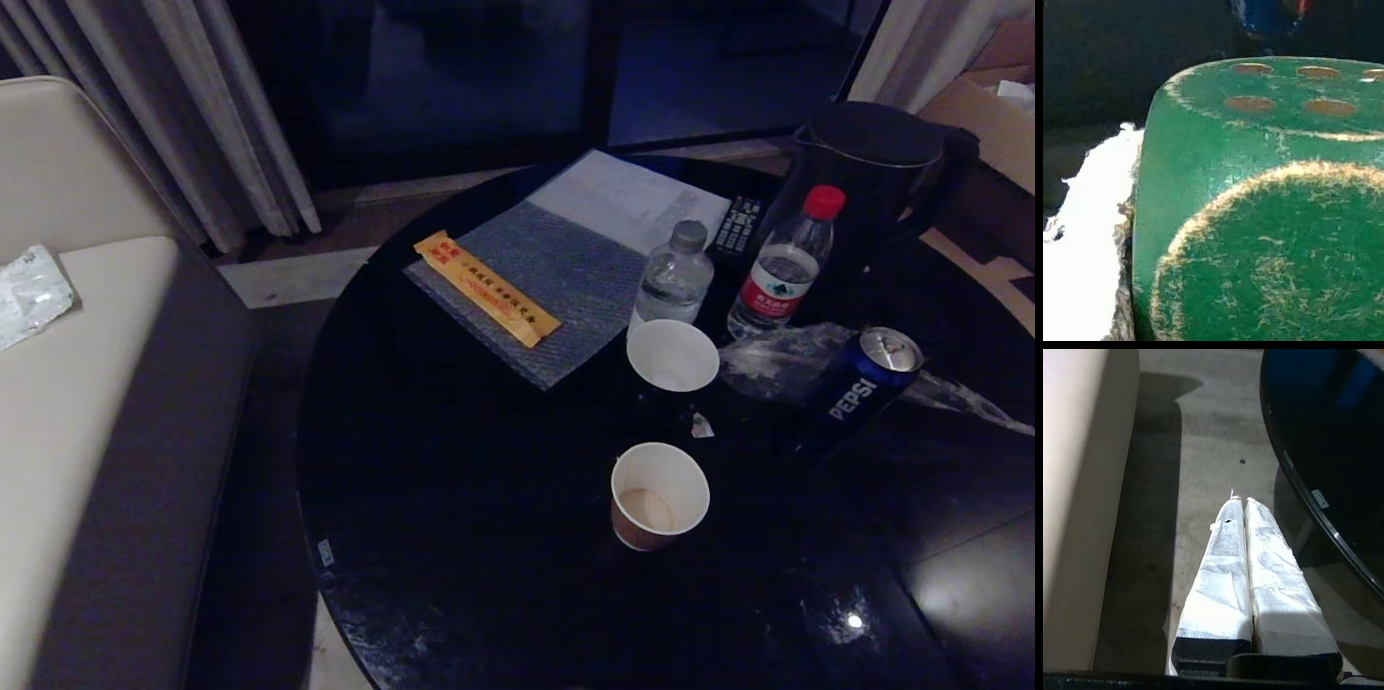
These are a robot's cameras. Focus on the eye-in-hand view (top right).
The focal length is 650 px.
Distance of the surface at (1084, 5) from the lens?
36.0 cm.
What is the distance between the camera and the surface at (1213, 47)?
34.0 cm.
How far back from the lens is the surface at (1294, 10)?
35.0 cm.
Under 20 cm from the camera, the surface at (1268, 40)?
No.
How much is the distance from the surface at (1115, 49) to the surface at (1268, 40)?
8.0 cm.
